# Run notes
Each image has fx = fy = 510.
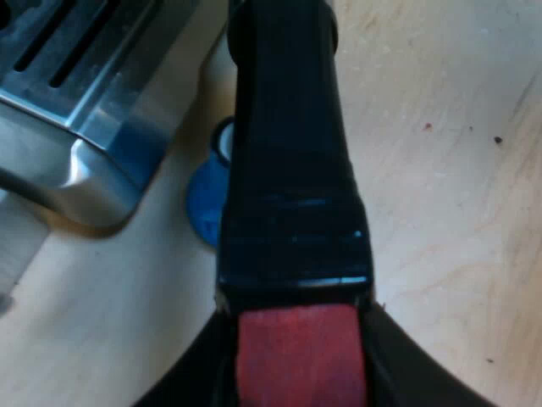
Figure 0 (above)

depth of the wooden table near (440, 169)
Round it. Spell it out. twenty-seven centimetres
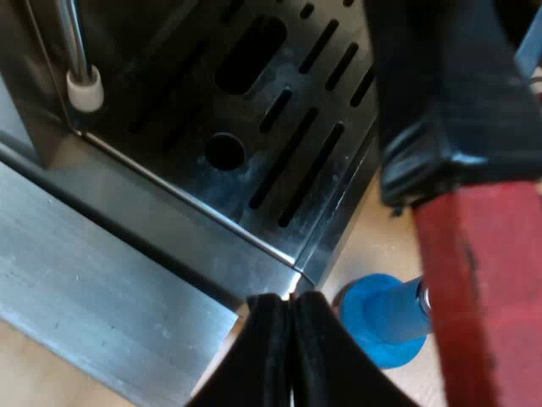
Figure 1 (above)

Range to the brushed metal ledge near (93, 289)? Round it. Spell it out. twenty-one centimetres
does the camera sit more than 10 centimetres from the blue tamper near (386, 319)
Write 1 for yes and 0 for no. 1
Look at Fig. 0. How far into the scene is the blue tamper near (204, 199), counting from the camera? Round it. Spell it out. twenty-four centimetres
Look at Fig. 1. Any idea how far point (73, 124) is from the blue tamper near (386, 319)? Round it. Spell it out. seventeen centimetres
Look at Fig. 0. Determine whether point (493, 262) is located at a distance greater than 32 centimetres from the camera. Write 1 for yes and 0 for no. 0
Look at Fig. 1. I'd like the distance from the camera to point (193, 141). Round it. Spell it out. twenty-four centimetres
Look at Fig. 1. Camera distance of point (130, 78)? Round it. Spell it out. twenty-four centimetres
